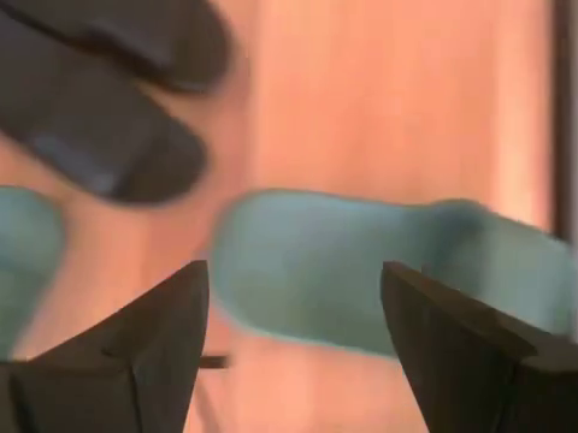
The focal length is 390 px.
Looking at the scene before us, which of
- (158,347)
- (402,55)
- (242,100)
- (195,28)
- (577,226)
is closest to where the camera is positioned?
(158,347)

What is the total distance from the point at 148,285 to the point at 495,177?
43.3 cm

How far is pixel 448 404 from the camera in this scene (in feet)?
0.253

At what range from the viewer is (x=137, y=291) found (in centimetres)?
33.9

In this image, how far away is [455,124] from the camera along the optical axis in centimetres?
48.5

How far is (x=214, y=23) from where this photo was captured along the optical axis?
33.6cm

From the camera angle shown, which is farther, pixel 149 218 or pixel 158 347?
pixel 149 218

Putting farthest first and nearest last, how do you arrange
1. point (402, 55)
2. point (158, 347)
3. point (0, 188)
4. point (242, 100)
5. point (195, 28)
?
point (402, 55) > point (242, 100) > point (195, 28) > point (0, 188) > point (158, 347)

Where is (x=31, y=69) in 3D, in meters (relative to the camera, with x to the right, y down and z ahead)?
(-0.201, -0.116, 0.292)

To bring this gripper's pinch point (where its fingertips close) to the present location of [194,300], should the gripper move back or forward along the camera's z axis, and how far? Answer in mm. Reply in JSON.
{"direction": "back", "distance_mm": 26}

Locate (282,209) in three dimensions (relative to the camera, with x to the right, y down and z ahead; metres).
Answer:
(-0.007, -0.006, 0.378)

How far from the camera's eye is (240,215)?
37.0 centimetres

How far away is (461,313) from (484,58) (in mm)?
530

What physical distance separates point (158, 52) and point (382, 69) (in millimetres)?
253

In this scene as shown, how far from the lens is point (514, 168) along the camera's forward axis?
0.518 m

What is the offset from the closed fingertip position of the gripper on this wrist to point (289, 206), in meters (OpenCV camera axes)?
(-0.004, -0.028, 0.272)

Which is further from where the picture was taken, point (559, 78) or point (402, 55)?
point (559, 78)

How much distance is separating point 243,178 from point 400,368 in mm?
272

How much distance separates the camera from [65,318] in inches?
12.44

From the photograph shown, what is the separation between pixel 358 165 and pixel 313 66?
115 mm

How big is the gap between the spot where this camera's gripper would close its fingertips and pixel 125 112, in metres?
0.236

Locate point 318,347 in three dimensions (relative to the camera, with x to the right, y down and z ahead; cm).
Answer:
(3.0, 13.4, 40.2)

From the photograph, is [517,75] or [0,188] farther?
[517,75]

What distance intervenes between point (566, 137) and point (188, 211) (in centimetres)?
51.9

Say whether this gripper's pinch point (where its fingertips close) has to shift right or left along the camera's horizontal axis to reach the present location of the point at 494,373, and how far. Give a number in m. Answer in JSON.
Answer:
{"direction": "right", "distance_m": 0.029}

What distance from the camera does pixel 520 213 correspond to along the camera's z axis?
518 mm

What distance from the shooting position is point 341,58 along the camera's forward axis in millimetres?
428
